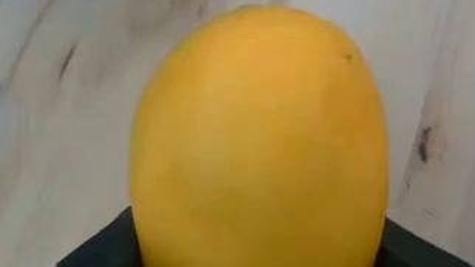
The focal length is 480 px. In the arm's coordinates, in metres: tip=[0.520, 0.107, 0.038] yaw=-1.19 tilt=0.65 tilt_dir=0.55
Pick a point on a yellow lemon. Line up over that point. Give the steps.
Yellow lemon: pixel (261, 186)
Spot straight below the gripper: (249, 231)
Gap right in the image ≈ 0.004 m
Gap up in the image ≈ 0.002 m
Image right, in the arm's axes = (cos(yaw), sin(yaw)) = (cos(-1.19), sin(-1.19)) = (0.372, -0.928)
Image up, in the arm's axes = (-sin(yaw), cos(yaw)) = (0.928, 0.372)
Move = gap right × image right + gap up × image up = 0.004 × (0.372, -0.928) + 0.002 × (0.928, 0.372) = (0.003, -0.003) m
New position = tip + move = (0.520, 0.107) + (0.003, -0.003) = (0.523, 0.104) m
Distance to move = √(0.003² + (-0.003)²) = 0.004 m
Already lined up (within 0.02 m)? 0.004 < 0.02, so yes
